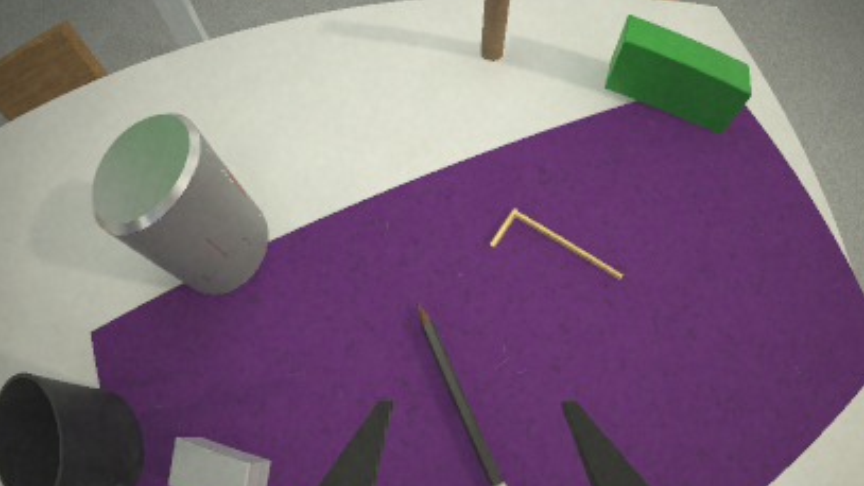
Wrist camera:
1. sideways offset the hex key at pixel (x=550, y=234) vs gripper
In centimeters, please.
My estimate is 5.4 centimeters to the right.
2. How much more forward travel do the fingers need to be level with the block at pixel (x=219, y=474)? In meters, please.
0.019 meters forward.
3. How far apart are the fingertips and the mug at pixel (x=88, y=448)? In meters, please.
It measures 0.229 meters.
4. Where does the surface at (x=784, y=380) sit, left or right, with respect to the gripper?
Easy: right.
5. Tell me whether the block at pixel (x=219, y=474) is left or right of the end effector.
Left, I think.
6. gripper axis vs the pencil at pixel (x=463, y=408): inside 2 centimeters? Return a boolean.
False
